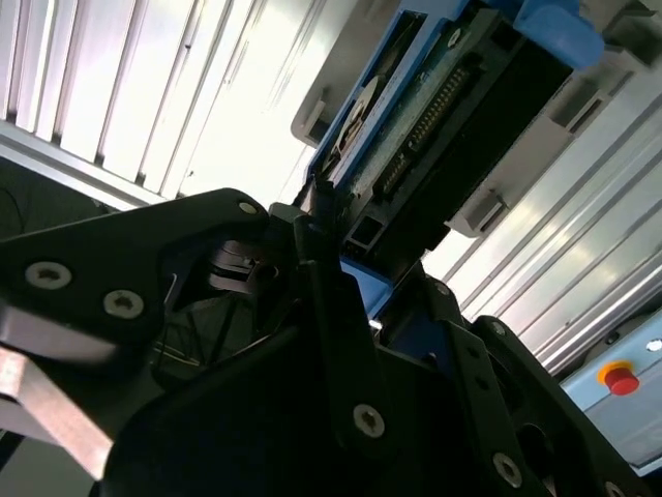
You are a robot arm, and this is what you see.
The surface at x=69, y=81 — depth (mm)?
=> approximately 348 millimeters
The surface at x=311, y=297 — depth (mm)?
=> approximately 86 millimeters
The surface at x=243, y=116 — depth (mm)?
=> approximately 358 millimeters
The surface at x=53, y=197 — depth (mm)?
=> approximately 1341 millimeters
